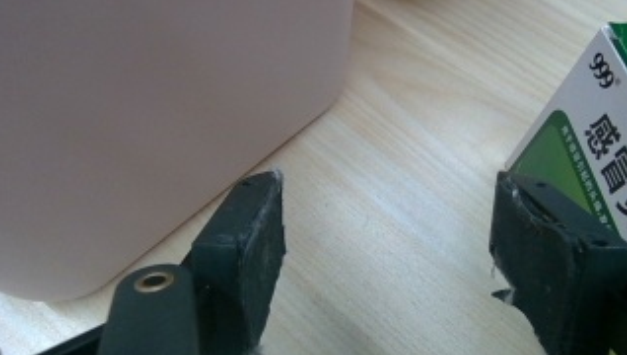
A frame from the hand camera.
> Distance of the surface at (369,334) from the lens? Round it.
0.15 meters
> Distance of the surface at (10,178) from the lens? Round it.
0.10 meters
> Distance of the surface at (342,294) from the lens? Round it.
0.15 meters
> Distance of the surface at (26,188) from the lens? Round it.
0.11 meters
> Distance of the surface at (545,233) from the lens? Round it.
0.08 meters
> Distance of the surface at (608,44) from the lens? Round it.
0.11 meters
